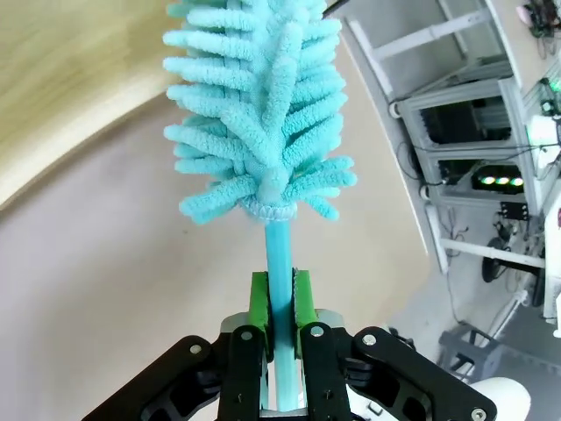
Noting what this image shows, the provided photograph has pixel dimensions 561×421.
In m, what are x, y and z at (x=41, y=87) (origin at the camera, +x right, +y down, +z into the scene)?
(-0.128, -0.068, 0.125)

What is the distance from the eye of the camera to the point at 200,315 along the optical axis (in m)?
0.341

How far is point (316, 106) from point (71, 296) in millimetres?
316

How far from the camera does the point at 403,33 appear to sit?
148.0 centimetres

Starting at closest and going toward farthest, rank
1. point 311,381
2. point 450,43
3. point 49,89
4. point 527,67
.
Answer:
point 311,381, point 49,89, point 527,67, point 450,43

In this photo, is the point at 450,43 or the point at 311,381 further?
the point at 450,43

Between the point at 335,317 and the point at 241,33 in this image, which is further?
the point at 335,317

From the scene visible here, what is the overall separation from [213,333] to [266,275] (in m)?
0.251

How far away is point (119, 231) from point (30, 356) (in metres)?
0.194

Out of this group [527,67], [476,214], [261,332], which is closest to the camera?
[261,332]

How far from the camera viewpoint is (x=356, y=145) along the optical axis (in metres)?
0.402

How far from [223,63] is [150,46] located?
84 mm

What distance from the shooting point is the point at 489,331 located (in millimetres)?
2346

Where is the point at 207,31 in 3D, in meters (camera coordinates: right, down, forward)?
(-0.026, -0.063, 0.094)

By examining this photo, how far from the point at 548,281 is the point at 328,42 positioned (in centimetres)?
156.8

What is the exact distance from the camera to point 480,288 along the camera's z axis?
6.953ft

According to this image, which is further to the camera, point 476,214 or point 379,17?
point 476,214

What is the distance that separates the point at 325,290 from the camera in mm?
410

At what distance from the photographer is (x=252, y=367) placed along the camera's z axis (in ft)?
0.289

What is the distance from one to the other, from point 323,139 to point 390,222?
1.209 ft

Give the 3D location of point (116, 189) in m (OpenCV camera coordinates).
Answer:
(-0.166, -0.026, 0.288)

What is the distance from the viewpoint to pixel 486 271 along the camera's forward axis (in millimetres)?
2057

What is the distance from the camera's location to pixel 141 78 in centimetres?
14.8
